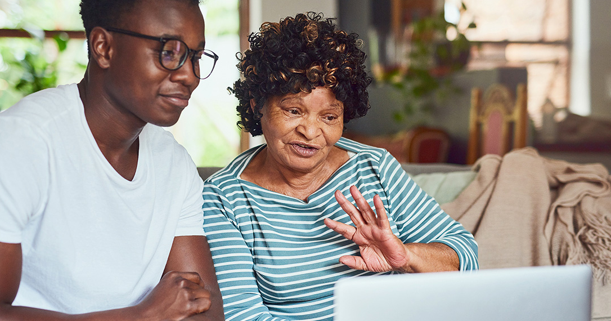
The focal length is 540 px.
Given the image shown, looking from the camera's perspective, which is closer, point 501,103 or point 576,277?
point 576,277

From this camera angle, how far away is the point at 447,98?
185 inches

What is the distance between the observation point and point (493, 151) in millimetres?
3838

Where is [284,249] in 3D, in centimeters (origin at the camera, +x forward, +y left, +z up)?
(130, 5, -22)

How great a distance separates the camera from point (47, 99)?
102 centimetres

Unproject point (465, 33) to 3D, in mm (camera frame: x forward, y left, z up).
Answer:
(4548, -1353, 1076)

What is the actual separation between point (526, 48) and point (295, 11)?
6.74ft

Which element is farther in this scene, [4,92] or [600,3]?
[4,92]

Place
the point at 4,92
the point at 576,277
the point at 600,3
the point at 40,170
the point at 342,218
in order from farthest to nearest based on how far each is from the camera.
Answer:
the point at 4,92 → the point at 600,3 → the point at 342,218 → the point at 40,170 → the point at 576,277

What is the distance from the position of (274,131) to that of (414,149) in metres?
3.19

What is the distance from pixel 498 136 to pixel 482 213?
7.00 feet

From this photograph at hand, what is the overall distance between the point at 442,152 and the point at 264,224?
3388mm

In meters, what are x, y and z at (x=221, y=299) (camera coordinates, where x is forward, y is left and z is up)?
(1.17, 0.18, -0.30)

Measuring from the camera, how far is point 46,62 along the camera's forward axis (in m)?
4.25

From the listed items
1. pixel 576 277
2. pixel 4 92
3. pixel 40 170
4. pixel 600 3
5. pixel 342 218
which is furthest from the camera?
pixel 4 92

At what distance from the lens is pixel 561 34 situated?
3785 millimetres

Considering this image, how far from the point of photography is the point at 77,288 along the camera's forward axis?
1007 mm

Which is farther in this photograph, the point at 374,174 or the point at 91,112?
the point at 374,174

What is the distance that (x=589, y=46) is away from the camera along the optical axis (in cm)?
346

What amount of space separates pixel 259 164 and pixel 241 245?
0.81ft

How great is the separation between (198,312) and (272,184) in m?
0.41

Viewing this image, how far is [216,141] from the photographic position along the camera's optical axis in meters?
5.62

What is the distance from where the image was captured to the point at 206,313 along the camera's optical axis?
108 cm
